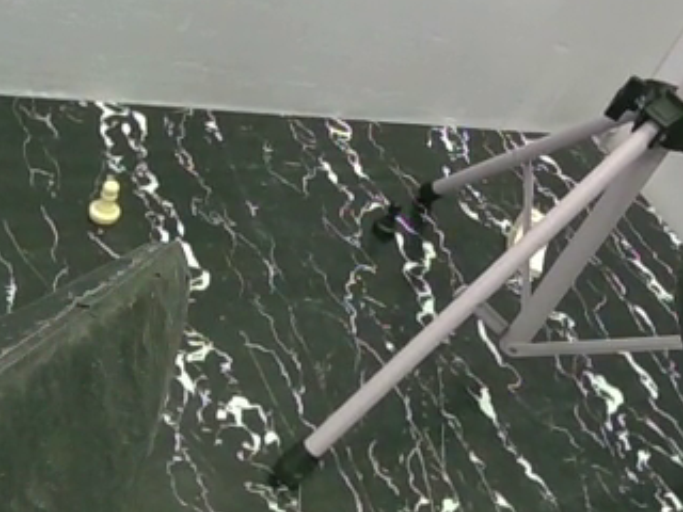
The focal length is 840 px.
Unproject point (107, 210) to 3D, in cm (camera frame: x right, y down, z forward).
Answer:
(-16.9, -3.5, 63.6)

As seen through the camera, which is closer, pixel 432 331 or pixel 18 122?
pixel 432 331

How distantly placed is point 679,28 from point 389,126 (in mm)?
394

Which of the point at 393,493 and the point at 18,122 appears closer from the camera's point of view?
the point at 393,493

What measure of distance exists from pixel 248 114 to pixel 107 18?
6.41 inches

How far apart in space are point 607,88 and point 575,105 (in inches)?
1.82

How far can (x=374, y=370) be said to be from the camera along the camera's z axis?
0.62m

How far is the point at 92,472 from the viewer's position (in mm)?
117

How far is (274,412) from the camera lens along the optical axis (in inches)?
22.27

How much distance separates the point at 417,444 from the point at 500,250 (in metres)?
0.26

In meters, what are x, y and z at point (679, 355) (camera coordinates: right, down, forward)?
(0.317, 0.094, 0.764)

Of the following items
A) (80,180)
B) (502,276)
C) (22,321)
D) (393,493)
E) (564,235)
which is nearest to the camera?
(22,321)

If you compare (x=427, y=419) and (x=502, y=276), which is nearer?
(x=502, y=276)

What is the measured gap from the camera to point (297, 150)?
30.76 inches

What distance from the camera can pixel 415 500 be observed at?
1.819 feet

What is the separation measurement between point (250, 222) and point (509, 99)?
15.27 inches

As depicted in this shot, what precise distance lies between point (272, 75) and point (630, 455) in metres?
0.46

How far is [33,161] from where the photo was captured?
65.3 cm

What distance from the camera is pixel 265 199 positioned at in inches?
28.19

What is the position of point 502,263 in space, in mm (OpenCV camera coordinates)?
(97, 4, 500)

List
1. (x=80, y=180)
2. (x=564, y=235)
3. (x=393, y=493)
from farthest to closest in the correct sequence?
(x=564, y=235)
(x=80, y=180)
(x=393, y=493)

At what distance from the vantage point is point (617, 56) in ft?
3.10

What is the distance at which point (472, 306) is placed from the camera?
50.3cm
